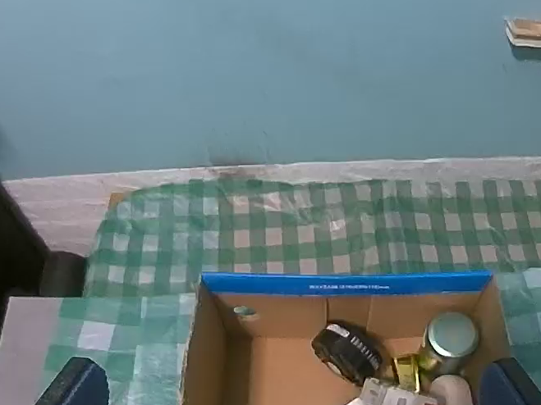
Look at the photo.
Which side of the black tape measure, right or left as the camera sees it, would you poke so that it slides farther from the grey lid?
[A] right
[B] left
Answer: A
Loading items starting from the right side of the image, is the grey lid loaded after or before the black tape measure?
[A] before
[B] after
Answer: A
